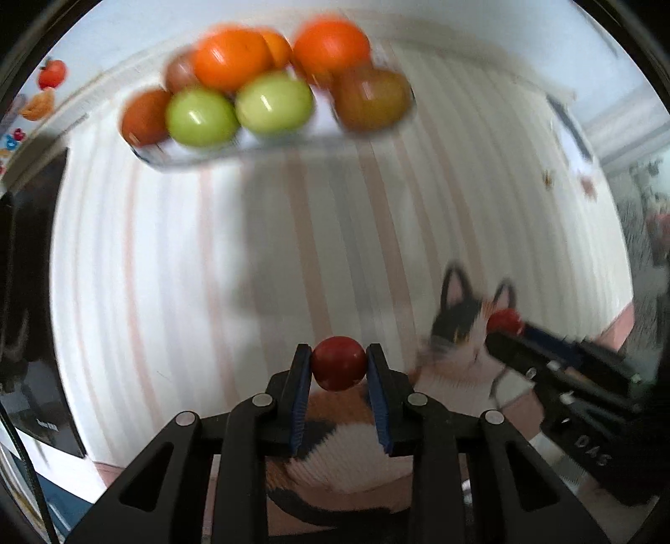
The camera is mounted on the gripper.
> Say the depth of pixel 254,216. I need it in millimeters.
180 mm
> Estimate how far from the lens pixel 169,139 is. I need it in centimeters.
16.6 cm
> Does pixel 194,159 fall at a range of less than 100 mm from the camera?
No
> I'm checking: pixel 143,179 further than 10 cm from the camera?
Yes
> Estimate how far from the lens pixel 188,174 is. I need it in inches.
7.0 in
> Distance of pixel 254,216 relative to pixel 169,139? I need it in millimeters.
118 mm
